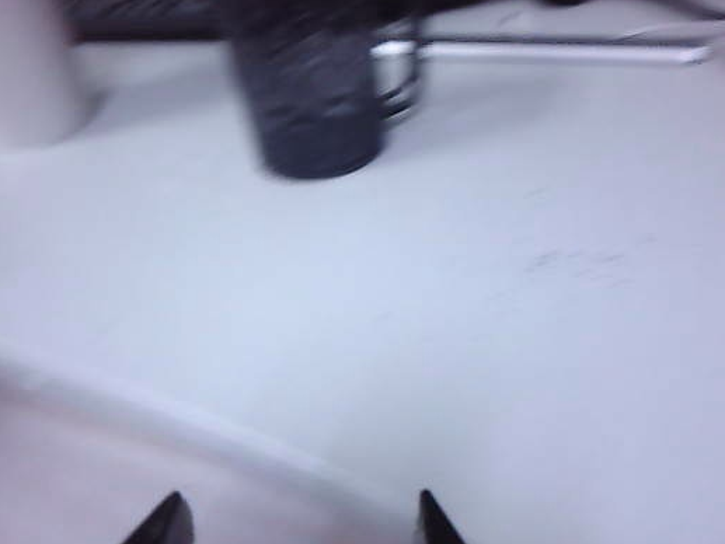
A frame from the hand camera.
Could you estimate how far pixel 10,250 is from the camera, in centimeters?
31.0 centimeters
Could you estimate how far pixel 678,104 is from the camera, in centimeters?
33.0 centimeters
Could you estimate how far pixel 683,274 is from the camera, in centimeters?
23.3 centimeters
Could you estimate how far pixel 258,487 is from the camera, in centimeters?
19.1 centimeters
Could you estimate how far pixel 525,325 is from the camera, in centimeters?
22.4 centimeters
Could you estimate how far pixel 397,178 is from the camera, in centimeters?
31.2 centimeters
